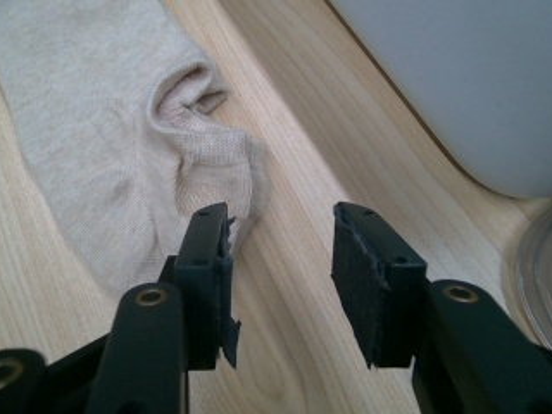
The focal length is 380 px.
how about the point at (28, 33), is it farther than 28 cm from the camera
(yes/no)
no
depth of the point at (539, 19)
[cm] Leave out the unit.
9.5
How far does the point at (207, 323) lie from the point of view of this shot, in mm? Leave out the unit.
72
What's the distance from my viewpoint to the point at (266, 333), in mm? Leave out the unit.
136
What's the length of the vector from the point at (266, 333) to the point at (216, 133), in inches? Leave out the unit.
3.2
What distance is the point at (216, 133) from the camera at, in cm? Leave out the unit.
15.3
